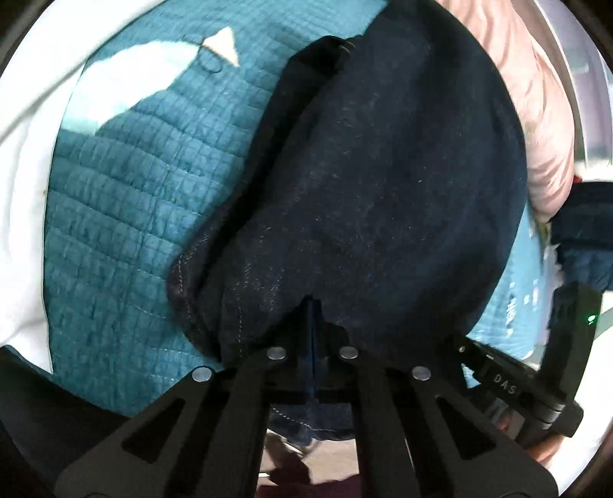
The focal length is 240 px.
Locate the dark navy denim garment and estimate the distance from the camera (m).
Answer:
[383,184], 0.133 m

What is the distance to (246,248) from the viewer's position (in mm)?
104

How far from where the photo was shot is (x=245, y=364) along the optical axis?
71mm

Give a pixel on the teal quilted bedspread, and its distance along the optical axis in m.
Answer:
(126,215), 0.090 m

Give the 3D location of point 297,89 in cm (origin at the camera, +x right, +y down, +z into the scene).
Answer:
(-0.5, -10.2, 12.7)

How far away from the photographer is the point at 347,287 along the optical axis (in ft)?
0.461

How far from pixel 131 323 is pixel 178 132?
101 millimetres

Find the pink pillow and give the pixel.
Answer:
(536, 115)

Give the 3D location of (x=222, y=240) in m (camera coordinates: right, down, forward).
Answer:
(-0.041, -0.004, 0.110)

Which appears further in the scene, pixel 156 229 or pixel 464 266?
pixel 464 266

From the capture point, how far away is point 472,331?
26.0 cm

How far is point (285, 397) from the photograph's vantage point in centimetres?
6.6

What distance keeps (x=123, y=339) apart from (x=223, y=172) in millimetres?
103

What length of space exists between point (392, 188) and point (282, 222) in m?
0.072

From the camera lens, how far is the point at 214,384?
64 millimetres

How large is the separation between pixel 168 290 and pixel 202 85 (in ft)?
0.382

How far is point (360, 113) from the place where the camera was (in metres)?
0.112

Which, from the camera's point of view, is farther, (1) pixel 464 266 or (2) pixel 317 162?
(1) pixel 464 266

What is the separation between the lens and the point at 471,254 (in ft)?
0.570

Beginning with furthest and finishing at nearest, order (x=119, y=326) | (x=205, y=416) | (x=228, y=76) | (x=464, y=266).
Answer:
(x=464, y=266) → (x=228, y=76) → (x=119, y=326) → (x=205, y=416)

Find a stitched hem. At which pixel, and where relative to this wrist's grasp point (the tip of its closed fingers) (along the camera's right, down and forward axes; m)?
[184,284], offset (-0.056, -0.018, -0.032)
